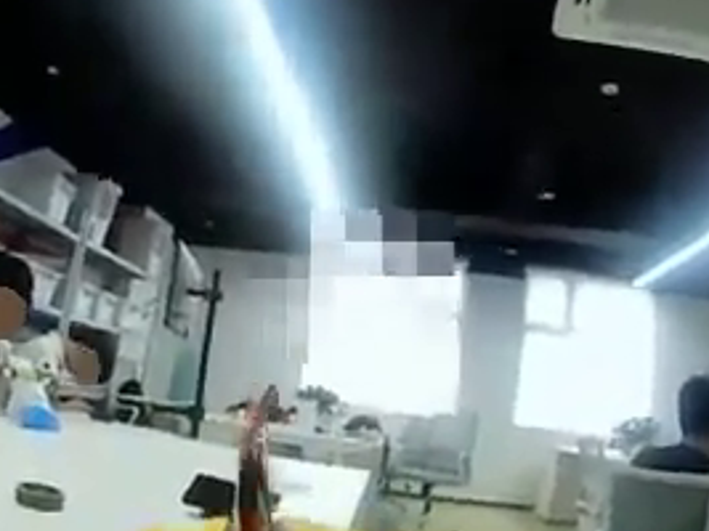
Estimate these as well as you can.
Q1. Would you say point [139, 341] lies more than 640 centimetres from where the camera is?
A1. Nope

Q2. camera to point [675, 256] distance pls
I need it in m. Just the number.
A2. 4.696

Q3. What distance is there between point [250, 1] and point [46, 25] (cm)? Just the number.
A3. 134.4

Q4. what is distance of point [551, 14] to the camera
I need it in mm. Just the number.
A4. 2274

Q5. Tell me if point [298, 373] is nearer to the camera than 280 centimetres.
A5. Nope

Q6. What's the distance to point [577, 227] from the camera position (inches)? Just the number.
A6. 192.7

